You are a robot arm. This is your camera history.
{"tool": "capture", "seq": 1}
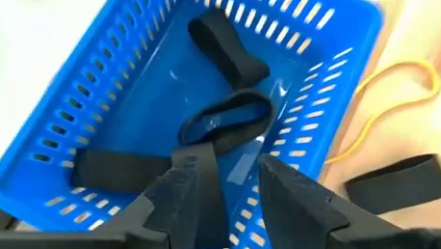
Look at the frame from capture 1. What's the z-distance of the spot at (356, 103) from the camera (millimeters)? 197 mm
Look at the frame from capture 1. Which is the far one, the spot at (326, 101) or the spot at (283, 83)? the spot at (283, 83)
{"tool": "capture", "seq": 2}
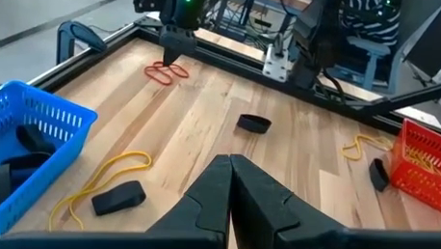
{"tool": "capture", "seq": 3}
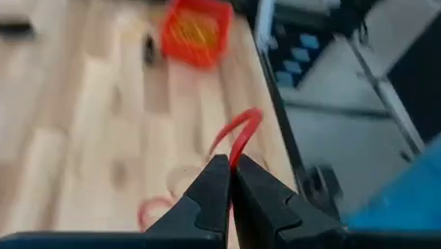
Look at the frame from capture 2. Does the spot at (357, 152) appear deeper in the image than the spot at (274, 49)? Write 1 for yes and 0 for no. 0
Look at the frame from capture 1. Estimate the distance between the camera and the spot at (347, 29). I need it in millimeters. 153 mm
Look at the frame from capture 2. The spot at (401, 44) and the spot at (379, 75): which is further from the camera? the spot at (379, 75)
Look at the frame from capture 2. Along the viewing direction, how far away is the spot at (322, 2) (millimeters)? 553 mm
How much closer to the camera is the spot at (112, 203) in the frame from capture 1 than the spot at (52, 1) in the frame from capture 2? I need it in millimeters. 2616 mm
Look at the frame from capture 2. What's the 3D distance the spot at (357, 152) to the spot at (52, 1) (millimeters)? 3098 mm
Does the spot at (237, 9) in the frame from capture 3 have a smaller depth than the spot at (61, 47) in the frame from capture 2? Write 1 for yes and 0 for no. 0
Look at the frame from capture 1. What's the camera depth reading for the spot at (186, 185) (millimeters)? 79 mm
